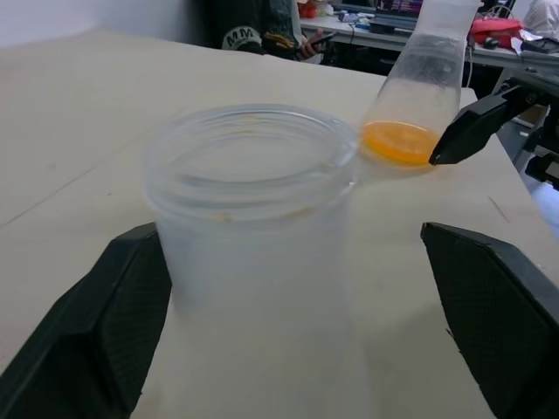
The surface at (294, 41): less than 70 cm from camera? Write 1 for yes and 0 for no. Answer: 0
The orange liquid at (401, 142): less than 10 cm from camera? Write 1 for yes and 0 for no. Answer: 0
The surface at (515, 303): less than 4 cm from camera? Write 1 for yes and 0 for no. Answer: 0
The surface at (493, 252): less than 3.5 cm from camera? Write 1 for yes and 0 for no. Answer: 0
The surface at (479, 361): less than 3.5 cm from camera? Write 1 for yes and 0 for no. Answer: 0
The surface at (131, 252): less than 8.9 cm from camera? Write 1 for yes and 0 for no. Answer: 1
